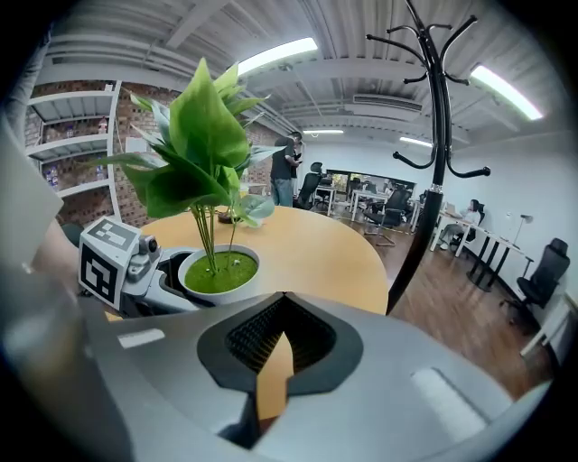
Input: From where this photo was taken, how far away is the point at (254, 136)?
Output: 318.2 cm
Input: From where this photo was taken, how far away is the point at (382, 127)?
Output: 346.8 cm
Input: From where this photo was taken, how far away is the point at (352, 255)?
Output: 39.4 cm
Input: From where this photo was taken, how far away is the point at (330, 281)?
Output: 29.4 cm
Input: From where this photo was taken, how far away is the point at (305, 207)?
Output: 244.7 cm
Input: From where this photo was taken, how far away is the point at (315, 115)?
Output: 312.5 cm
